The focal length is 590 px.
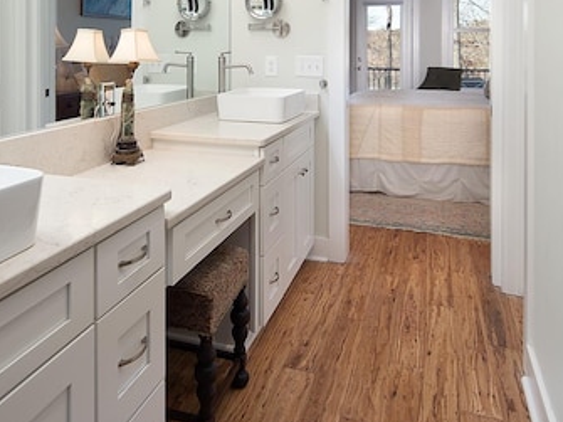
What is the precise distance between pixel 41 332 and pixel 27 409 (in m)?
0.12

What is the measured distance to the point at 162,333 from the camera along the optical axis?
4.87 ft

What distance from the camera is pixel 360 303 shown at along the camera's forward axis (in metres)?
3.01

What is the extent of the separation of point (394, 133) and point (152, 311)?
3721 mm

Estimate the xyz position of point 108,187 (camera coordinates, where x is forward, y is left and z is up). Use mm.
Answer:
(1446, 432, 60)

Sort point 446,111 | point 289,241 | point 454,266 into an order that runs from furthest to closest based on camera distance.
point 446,111 > point 454,266 > point 289,241

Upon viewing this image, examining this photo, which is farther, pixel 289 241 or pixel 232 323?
pixel 289 241

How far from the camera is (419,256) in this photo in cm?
372

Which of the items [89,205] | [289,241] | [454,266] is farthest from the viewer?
[454,266]

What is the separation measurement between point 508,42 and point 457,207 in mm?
1918

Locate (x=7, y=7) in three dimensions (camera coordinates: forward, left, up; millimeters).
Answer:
(1571, 768, 569)

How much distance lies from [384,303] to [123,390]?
1.92 meters

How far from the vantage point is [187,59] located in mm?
2906

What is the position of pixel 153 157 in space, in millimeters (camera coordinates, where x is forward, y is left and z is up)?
(2239, 495, 209)

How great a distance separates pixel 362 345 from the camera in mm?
2583

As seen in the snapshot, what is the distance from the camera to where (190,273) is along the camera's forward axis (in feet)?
6.36

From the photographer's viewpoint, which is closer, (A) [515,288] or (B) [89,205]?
(B) [89,205]

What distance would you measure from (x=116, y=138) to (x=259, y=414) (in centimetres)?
109

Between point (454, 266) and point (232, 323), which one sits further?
point (454, 266)

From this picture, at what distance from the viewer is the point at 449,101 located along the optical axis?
5.27 meters

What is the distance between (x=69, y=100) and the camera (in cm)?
190

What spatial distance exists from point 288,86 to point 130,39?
1.39 meters

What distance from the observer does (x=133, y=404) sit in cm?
136
